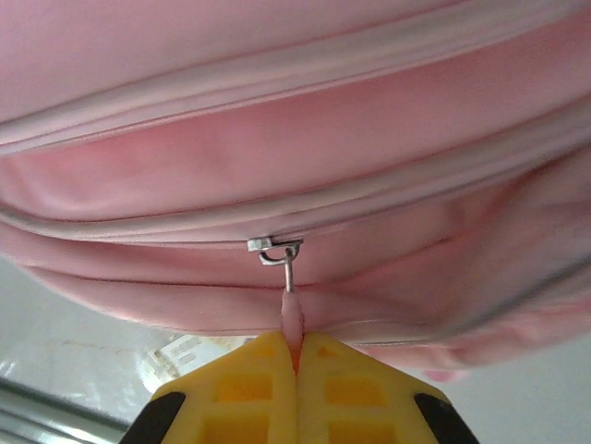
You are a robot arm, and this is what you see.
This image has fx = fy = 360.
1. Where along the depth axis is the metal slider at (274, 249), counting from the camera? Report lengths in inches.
4.3
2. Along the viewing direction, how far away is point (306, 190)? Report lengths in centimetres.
10.6
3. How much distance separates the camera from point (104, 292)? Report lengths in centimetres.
13.2
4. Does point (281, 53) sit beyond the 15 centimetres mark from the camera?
No.
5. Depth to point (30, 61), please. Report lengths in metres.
0.099
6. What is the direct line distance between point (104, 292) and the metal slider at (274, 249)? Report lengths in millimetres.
69
